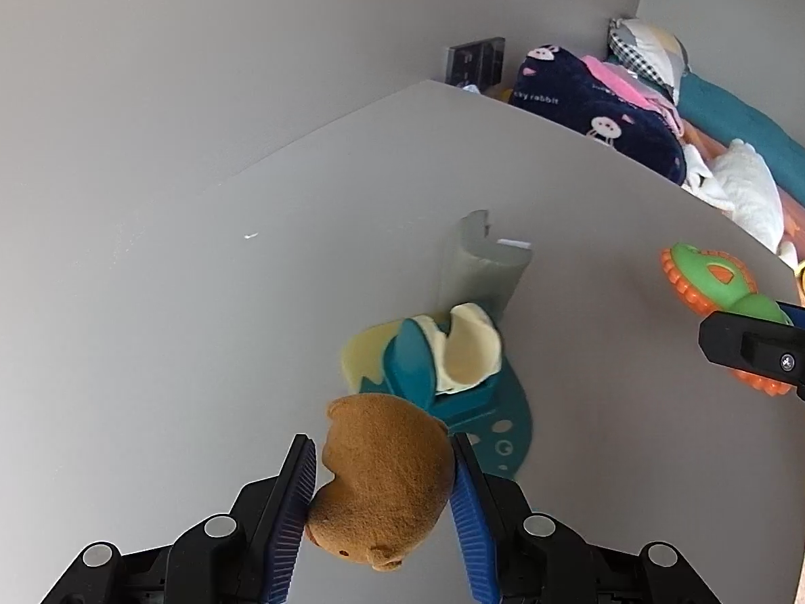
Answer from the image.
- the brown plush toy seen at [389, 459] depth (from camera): 9.6 cm.
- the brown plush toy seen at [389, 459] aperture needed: 2.9 cm.
